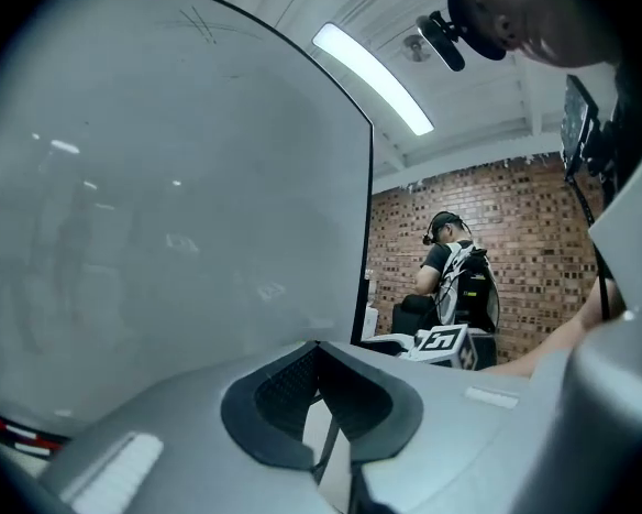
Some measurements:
**Question:** Is the spot at (x=302, y=327) nearer the camera than the spot at (x=377, y=157) is?
**Answer:** yes

**Question:** Is the spot at (x=187, y=212) nearer the camera than the spot at (x=312, y=150) is?
**Answer:** yes

**Question:** Is the spot at (x=394, y=201) nearer the camera than the spot at (x=322, y=318) is?
**Answer:** no

**Question:** Find the depth of the spot at (x=235, y=144). In m, please. No need to be exact. Tell me briefly.
**Answer:** Somewhere near 0.21 m.

